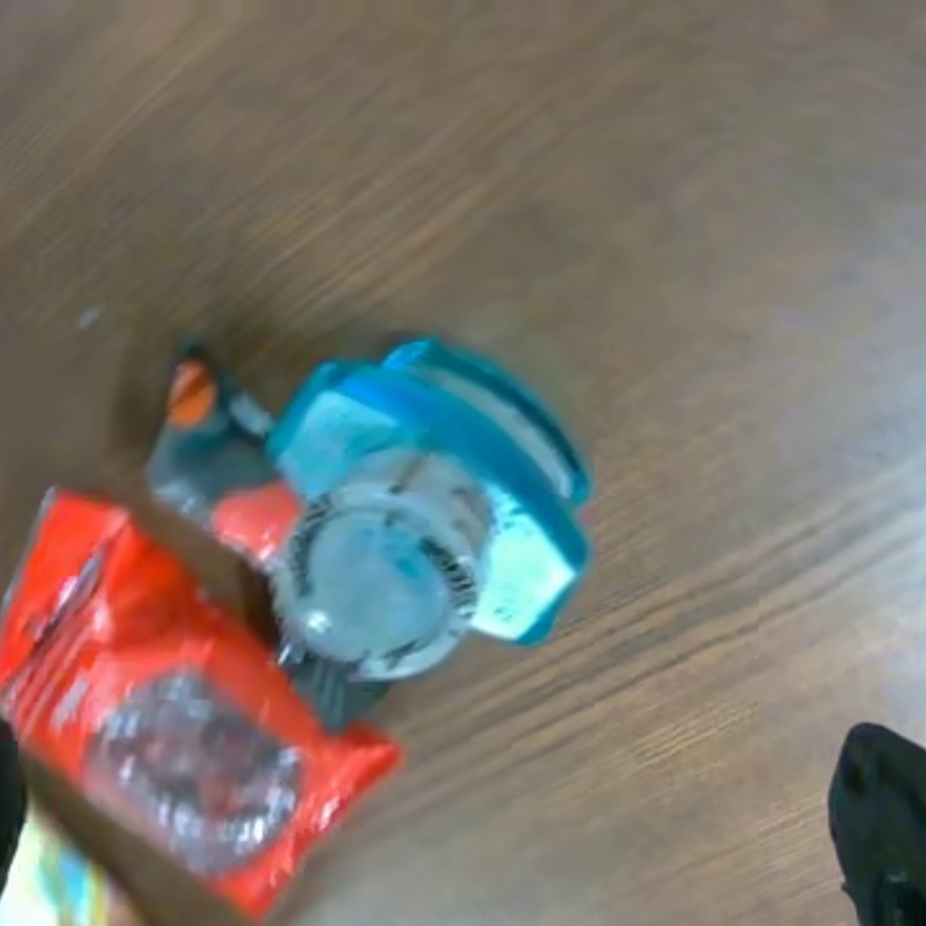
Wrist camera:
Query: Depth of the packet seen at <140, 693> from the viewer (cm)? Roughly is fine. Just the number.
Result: 30
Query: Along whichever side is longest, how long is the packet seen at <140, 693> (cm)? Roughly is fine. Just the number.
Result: 15
